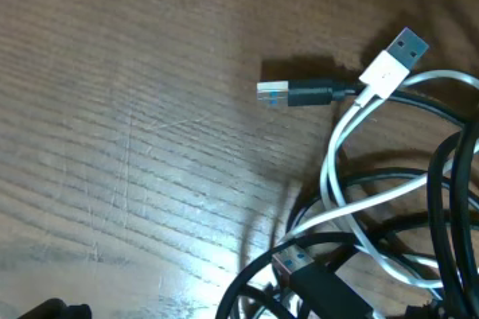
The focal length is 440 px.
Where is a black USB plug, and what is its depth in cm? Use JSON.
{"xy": [323, 291], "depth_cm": 14.8}
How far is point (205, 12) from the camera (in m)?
0.177
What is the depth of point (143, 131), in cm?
19.2
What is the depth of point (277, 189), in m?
0.195
